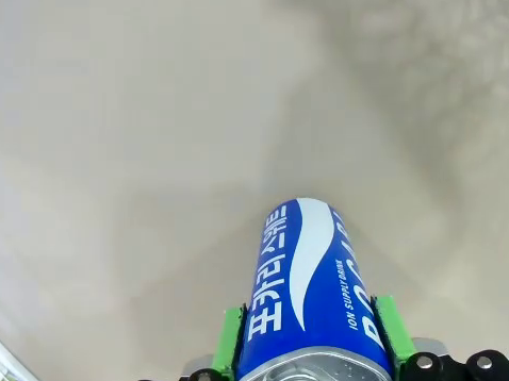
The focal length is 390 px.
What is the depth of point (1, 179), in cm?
23.1
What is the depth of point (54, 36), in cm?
19.5
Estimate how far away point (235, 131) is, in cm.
21.6
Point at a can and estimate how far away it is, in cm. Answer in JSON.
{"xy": [313, 365], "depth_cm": 10.2}
